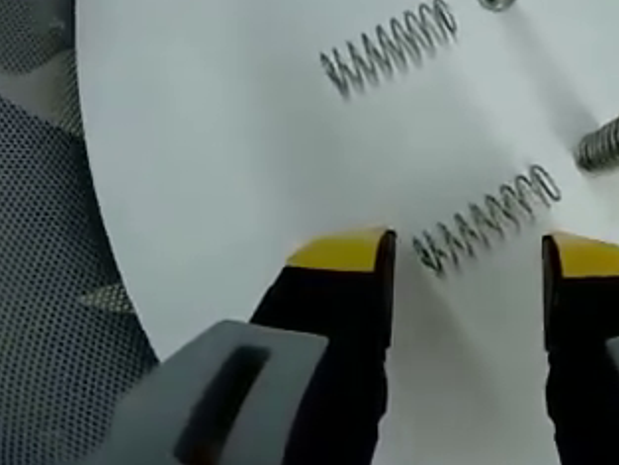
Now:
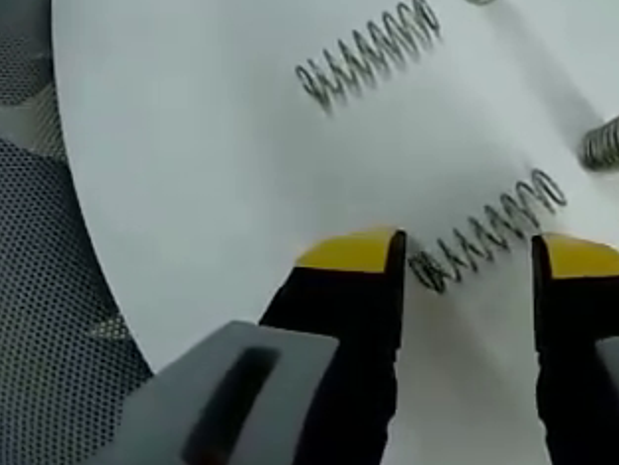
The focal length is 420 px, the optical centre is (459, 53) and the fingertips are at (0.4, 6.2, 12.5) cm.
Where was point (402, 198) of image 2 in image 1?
[407, 187]
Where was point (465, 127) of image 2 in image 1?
[472, 124]
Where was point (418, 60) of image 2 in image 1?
[433, 57]
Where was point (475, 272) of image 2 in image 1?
[471, 256]
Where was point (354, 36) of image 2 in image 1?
[377, 31]
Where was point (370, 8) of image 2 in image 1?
[392, 7]
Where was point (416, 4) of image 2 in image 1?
[436, 6]
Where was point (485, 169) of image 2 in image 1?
[488, 162]
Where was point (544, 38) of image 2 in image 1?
[552, 45]
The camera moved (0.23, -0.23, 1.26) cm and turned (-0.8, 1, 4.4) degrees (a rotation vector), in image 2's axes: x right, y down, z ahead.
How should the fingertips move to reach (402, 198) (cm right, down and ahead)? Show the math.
Match in image 1: (407, 187)
Lens distortion: too large to triangulate
Estimated depth ≈ 13.2 cm
Right of the camera ≈ -1.9 cm
Down from the camera ≈ 4.8 cm
Offset = (right, down, depth) - fingertips = (-1.9, 4.8, 13.2) - (0.4, 6.2, 12.5) = (-2.3, -1.4, 0.7) cm
Would closing now pinch that exact spot? maybe
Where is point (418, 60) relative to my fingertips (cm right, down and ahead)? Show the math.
Match in image 1: (433, 57)
Lens distortion: small
With the camera's turn undone = (433, 57) rotated by (0.8, -1, -4.4) degrees = (426, 53)
Parallax in x = 426 - 418 = 8 px, too small to triangulate
Estimated depth ≈ 14.9 cm
Right of the camera = (x - centre x) × depth / focal length = (418 - 459) × 14.9 / 420 = -1.5 cm
Down from the camera = (y - centre y) × depth / focal length = (60 - 53) × 14.9 / 420 = 0.2 cm
Offset = (right, down, depth) - fingertips = (-1.5, 0.2, 14.9) - (0.4, 6.2, 12.5) = (-1.9, -6.0, 2.4) cm
Would closing now pinch that exact spot? no
